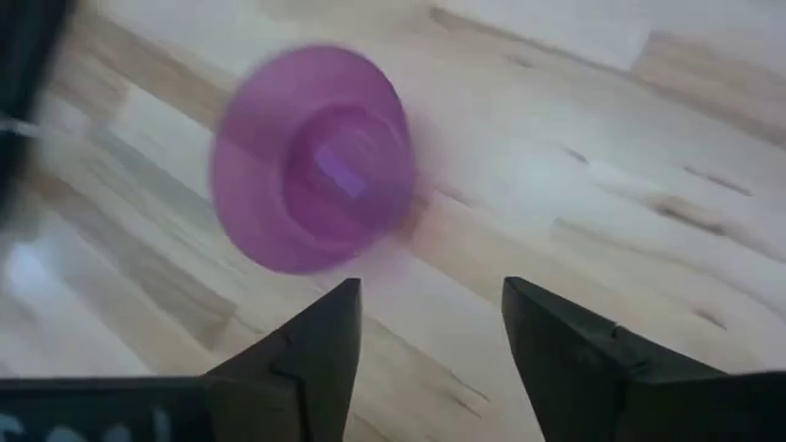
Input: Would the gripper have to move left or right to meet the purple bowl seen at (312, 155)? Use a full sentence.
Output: For alignment with the purple bowl seen at (312, 155), the direction of travel is left.
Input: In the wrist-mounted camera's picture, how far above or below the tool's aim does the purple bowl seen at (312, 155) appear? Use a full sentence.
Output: In the end effector frame, the vertical misalignment between the approach axis and the purple bowl seen at (312, 155) is 6 mm up.
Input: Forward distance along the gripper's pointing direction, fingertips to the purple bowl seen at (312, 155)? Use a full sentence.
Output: The remaining forward travel before the fingers are even with the purple bowl seen at (312, 155) is 160 mm.
